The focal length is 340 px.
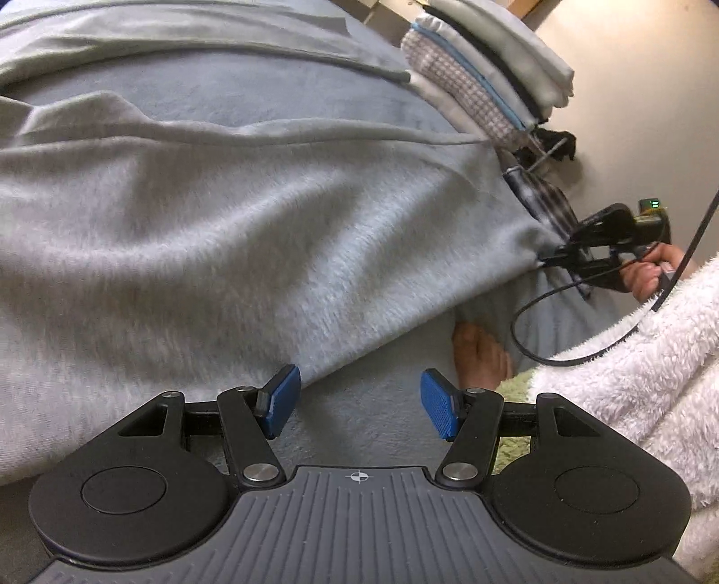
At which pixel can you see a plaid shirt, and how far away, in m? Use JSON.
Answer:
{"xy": [544, 202], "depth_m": 0.537}

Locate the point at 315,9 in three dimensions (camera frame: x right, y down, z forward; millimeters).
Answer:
(-104, -644, 551)

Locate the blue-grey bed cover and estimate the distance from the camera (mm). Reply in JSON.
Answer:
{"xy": [270, 103], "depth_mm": 267}

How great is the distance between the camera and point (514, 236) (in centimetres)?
39.1

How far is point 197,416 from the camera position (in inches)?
3.55

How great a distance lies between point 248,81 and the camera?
270 millimetres

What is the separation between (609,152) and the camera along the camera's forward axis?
118.1 centimetres

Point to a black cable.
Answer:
[574,362]

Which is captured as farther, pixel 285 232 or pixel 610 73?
pixel 610 73

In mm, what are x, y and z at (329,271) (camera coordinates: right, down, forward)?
(-20, -15, 209)

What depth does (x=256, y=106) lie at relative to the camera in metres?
0.254

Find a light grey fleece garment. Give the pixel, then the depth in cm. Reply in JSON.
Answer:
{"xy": [234, 252], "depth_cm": 17.6}

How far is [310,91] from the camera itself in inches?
12.39

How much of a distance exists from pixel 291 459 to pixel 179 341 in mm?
78

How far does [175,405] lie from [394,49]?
0.901m

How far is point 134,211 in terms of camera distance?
0.489 feet

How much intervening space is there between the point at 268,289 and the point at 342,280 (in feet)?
0.170

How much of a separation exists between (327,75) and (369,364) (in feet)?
1.190

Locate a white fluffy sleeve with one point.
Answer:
[638,360]

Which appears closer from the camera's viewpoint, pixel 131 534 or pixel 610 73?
pixel 131 534

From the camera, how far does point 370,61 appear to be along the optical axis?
0.453 metres

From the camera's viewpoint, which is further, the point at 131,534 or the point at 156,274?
the point at 156,274
